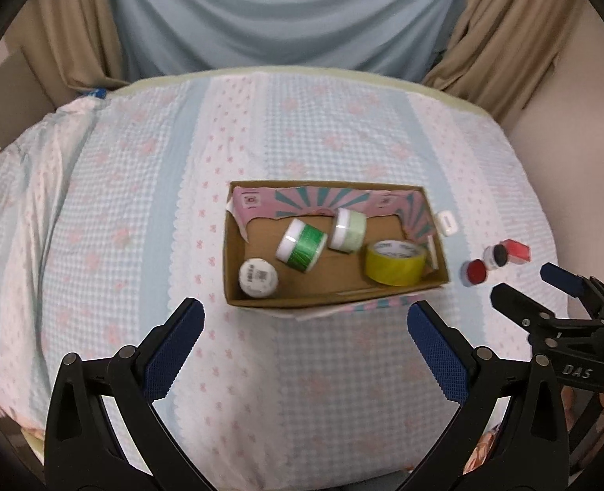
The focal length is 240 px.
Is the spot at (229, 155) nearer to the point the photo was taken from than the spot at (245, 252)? No.
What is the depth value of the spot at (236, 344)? 32.6 cm.
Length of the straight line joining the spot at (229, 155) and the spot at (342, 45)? 66.6 cm.
